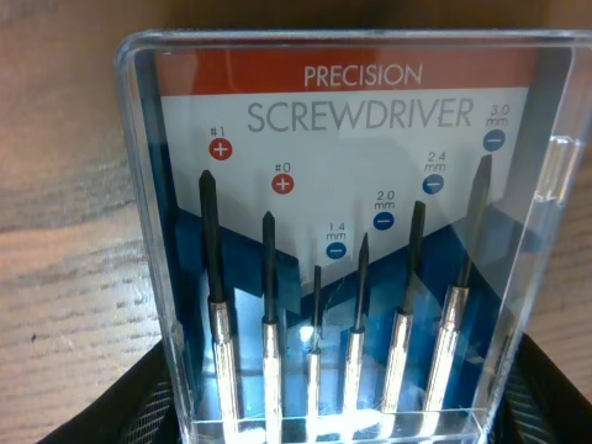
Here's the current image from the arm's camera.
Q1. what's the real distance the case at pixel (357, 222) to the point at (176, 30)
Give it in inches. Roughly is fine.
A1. 2 inches

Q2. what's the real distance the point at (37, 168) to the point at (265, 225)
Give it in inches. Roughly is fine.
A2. 2 inches

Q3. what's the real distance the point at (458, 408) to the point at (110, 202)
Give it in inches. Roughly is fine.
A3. 3 inches

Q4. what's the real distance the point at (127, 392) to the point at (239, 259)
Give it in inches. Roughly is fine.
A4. 1 inch

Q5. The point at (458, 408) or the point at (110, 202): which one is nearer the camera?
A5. the point at (458, 408)

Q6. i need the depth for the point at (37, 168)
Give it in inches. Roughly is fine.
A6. 3 inches

